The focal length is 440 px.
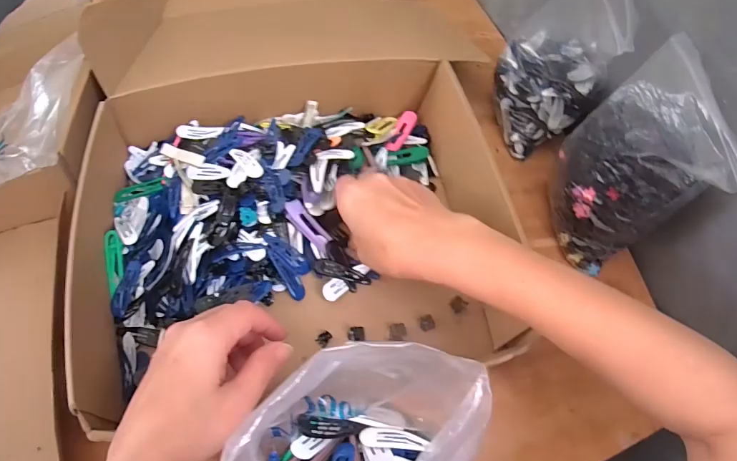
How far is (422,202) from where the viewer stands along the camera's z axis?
0.288 meters

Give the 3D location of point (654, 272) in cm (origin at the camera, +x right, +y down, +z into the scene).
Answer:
(29.0, 3.7, 38.2)

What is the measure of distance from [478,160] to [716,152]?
0.612 feet

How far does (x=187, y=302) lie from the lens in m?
0.319

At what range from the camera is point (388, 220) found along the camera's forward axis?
277 mm

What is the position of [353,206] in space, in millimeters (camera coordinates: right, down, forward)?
(-10, -16, 302)

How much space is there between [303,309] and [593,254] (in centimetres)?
26.4

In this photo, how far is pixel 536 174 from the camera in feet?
1.426

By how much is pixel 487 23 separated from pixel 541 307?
0.512 m

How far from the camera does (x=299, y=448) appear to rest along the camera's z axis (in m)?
0.223

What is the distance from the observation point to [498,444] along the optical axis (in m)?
0.298

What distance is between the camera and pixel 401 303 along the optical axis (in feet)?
1.142

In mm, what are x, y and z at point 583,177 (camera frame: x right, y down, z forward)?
(180, -49, 342)

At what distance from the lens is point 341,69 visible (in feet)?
1.396

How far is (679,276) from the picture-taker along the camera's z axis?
34.4cm

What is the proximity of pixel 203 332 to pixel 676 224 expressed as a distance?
0.404m
